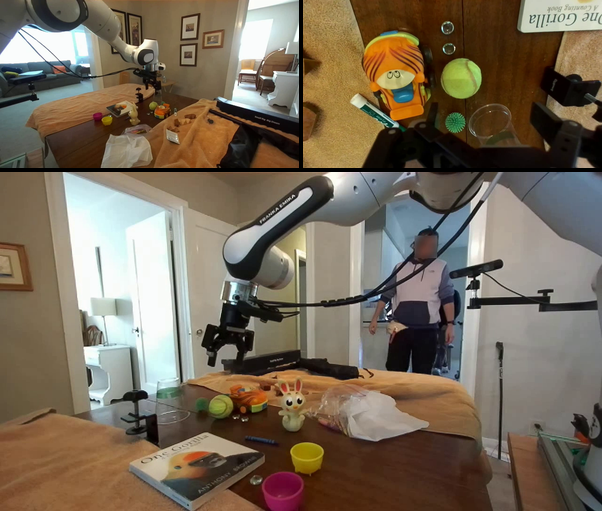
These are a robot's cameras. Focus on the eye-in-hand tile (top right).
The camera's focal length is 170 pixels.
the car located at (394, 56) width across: 98 mm.
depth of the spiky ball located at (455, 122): 320 mm.
